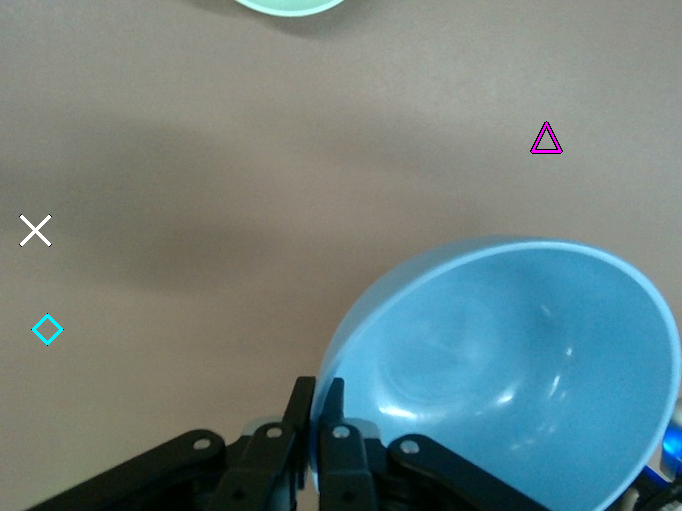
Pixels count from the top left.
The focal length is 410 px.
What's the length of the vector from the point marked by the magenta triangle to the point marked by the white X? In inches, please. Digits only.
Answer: 18.0
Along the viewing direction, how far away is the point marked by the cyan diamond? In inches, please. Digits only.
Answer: 14.1
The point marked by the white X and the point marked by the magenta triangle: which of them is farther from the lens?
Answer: point marked by the magenta triangle
